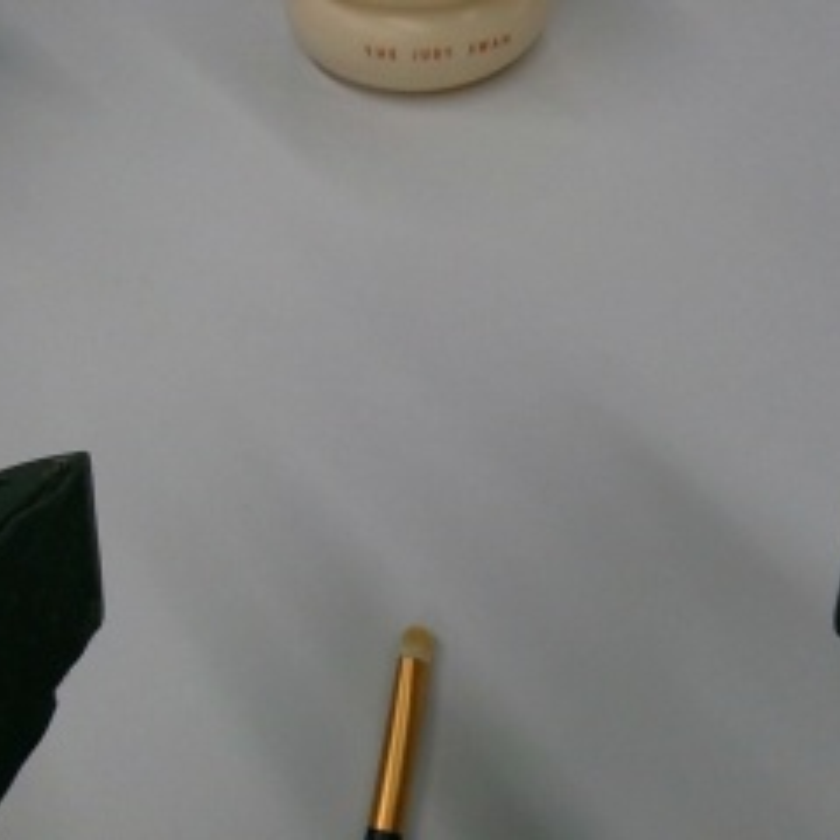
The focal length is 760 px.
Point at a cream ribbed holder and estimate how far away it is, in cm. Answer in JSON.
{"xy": [400, 43], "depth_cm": 26.6}
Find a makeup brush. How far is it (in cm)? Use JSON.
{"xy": [414, 656], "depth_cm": 17.5}
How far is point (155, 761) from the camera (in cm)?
16.8
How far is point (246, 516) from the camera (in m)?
0.198
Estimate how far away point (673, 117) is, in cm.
27.5
